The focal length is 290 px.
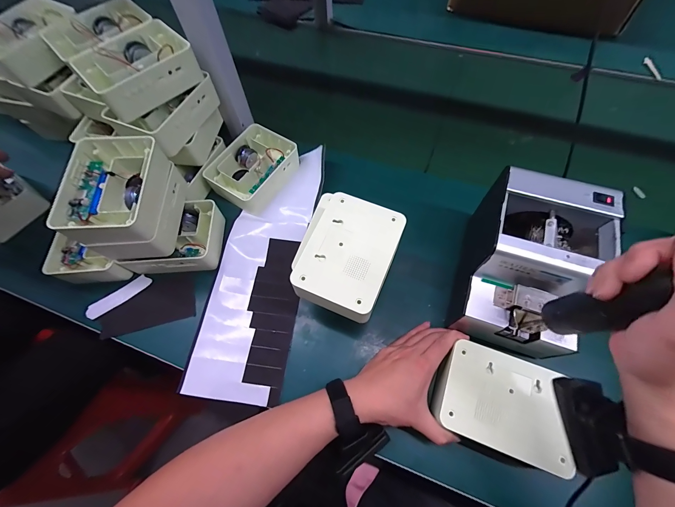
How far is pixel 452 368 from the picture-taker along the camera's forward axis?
34.9 cm

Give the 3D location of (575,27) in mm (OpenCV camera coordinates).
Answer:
(560, -532, 692)

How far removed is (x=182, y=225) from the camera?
1.559 ft

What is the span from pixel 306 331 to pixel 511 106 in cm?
64.9

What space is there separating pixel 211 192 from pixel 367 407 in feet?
1.450

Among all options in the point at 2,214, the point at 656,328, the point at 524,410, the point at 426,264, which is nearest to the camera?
the point at 656,328

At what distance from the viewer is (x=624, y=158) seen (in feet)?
1.704

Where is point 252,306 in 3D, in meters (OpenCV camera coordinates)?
(-0.129, 0.080, 0.448)

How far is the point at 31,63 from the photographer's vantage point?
18.48 inches

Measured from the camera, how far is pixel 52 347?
56.9 cm

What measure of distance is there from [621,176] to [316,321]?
1.950 ft

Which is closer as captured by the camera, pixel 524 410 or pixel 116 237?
pixel 524 410

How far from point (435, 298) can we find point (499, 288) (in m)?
0.096

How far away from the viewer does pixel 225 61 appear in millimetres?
454

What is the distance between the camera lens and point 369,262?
0.348m

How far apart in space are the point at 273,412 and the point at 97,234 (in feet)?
0.984

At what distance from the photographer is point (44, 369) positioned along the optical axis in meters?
0.549

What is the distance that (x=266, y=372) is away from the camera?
405 millimetres

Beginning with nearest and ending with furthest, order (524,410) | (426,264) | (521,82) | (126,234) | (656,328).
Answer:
1. (656,328)
2. (524,410)
3. (126,234)
4. (426,264)
5. (521,82)

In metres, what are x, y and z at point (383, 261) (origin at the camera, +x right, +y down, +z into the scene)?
(0.054, 0.010, 0.346)

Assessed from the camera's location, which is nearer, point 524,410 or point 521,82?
point 524,410

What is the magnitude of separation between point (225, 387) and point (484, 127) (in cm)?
67.4

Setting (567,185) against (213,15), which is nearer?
(567,185)
